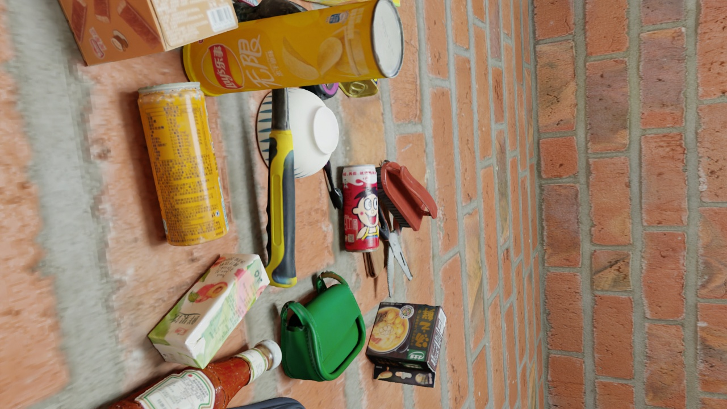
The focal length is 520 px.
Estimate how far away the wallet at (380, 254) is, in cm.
90.1
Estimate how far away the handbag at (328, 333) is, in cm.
69.3
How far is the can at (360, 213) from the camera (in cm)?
80.4
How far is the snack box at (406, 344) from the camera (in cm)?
88.1
